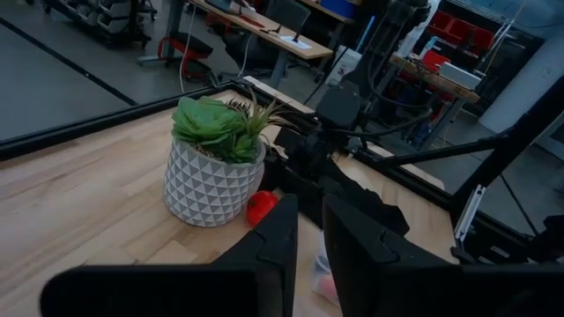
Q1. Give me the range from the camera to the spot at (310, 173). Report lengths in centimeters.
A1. 49.5 centimeters

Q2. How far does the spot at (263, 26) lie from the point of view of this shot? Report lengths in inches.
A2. 95.8 inches

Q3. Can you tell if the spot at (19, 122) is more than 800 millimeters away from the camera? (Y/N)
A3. Y

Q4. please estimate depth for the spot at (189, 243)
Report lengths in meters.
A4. 0.401 meters

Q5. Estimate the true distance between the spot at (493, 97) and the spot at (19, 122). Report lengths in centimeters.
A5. 582.1 centimeters

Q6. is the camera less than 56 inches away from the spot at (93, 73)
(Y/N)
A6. N

